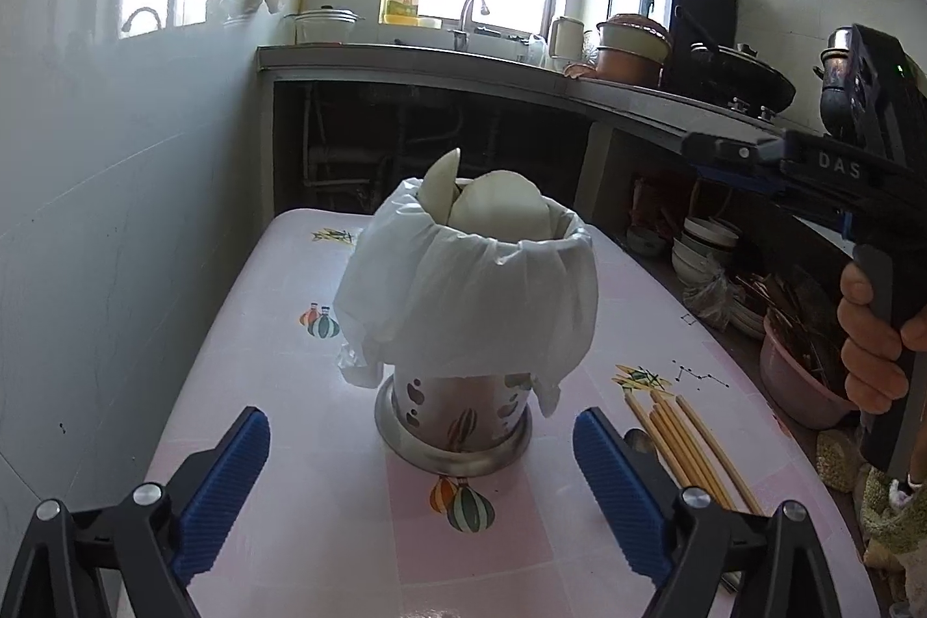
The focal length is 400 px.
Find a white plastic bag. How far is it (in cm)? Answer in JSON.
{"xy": [436, 299], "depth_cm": 16.6}
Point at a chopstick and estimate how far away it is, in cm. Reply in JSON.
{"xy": [688, 410], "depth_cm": 30.6}
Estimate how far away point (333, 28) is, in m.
1.133
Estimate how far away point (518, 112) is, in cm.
133.2
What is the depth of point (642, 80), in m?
0.835
